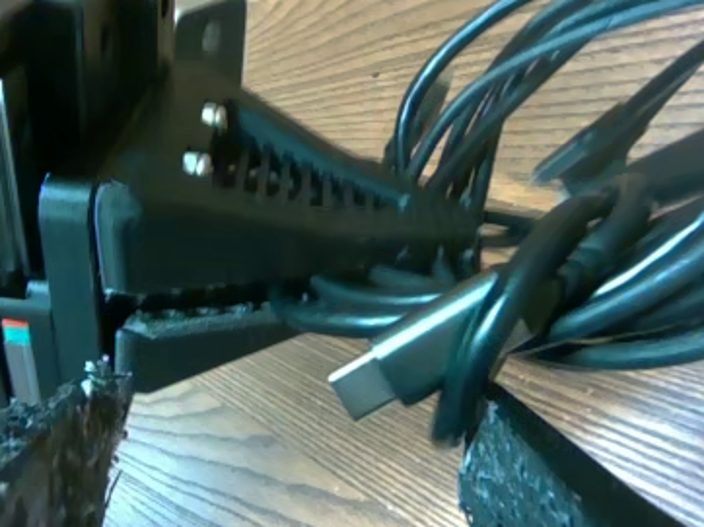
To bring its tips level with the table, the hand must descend 19 centimetres.
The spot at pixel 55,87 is 22 centimetres above the table.
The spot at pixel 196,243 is 20 centimetres above the table.
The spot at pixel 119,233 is 21 centimetres above the table.
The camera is 26 centimetres above the table.
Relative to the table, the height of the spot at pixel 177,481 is 0 centimetres.
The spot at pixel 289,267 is 18 centimetres above the table.
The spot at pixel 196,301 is 19 centimetres above the table.
